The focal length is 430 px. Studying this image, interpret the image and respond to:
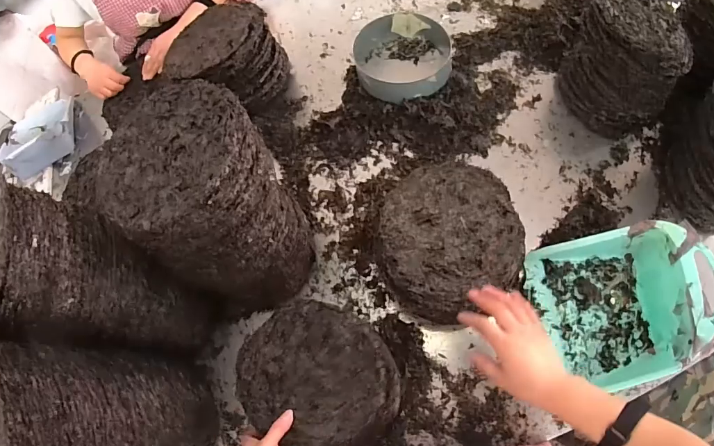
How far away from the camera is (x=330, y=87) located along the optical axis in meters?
0.853

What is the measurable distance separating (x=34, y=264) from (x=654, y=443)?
2.284 ft

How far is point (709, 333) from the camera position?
1.492ft

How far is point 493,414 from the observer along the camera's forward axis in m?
0.609

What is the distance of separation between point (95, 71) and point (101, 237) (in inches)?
22.95

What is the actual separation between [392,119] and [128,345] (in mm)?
603

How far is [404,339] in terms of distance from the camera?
666 mm

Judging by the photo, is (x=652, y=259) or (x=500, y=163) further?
(x=500, y=163)

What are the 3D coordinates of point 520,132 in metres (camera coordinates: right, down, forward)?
(0.309, -0.177, 0.764)

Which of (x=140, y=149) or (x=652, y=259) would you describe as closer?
(x=140, y=149)

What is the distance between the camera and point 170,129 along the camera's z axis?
0.459 m

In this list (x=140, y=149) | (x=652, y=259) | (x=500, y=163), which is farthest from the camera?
(x=500, y=163)

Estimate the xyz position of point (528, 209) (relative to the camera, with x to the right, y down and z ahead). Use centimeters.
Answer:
(30.4, -2.8, 71.4)

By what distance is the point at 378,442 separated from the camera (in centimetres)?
61.7

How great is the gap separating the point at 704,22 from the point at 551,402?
83.3 centimetres

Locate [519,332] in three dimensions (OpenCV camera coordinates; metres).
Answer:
(0.180, 0.120, 0.438)

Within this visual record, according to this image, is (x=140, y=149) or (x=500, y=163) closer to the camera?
(x=140, y=149)

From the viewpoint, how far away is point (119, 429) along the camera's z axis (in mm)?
424

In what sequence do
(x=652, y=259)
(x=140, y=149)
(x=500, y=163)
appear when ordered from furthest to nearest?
(x=500, y=163) → (x=652, y=259) → (x=140, y=149)

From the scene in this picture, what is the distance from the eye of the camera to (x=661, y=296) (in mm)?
560

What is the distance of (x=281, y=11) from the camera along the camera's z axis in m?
0.951

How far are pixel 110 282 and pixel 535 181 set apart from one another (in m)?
0.713

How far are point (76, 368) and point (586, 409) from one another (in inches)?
22.89
